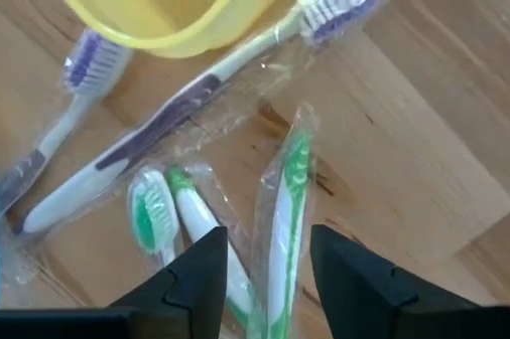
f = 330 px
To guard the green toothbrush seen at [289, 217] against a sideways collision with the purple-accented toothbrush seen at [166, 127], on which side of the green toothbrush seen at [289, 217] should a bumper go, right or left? Left.
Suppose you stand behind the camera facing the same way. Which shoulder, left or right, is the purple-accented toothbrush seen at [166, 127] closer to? Left.
